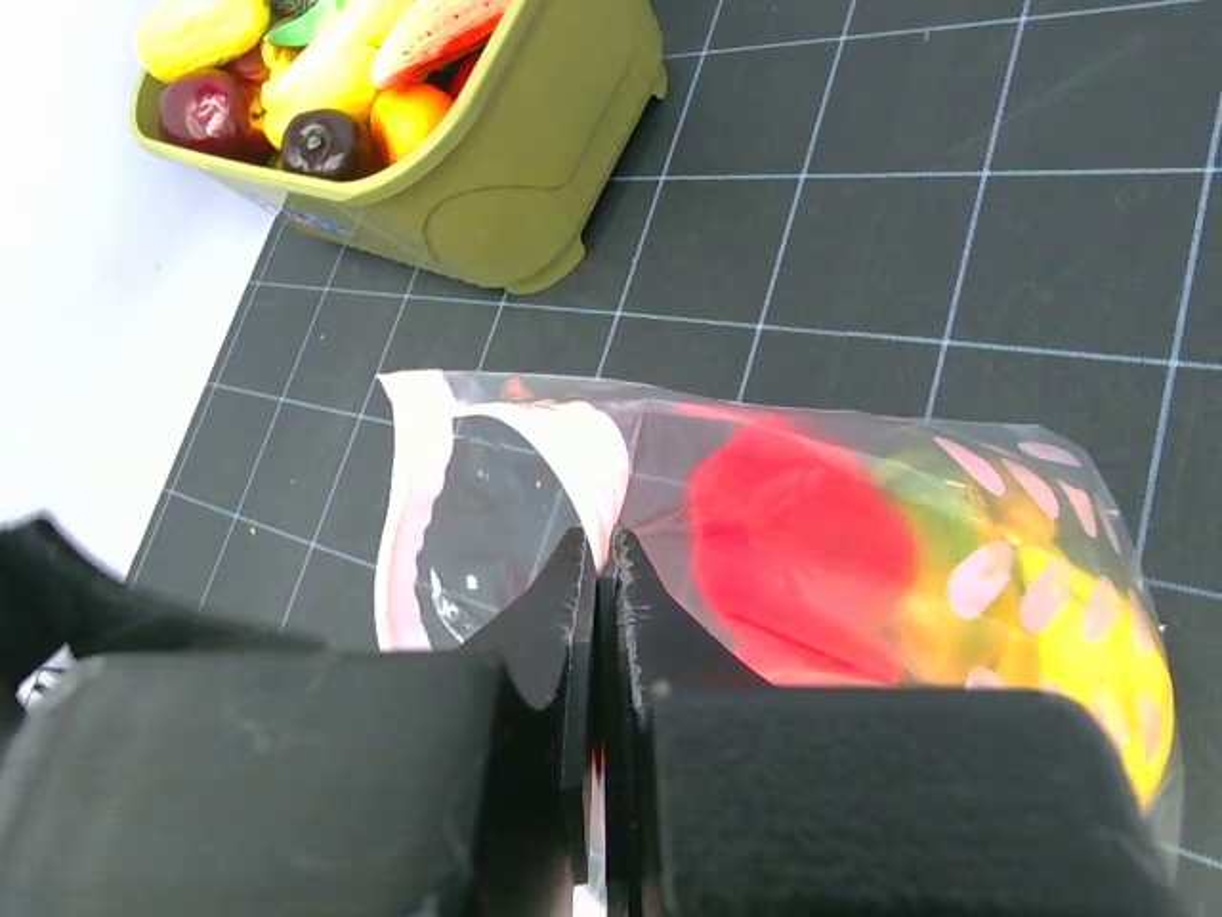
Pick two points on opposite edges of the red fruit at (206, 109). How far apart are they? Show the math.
Actual span: about 8.1 cm
Edge pixels: (159, 99), (260, 122)
Apparent span = sqrt((260 - 159)^2 + (122 - 99)^2) = 104 px
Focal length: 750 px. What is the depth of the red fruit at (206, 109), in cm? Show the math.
Distance from the camera = focal length * actual span / apparent span = 750 * 8.1 / 104 = 58.4 cm
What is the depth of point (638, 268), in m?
0.519
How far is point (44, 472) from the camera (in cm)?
65.6
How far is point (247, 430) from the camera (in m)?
0.662
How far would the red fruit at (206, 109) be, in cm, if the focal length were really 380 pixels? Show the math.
Distance from the camera = focal length * actual span / apparent span = 380 * 8.1 / 104 = 29.6 cm
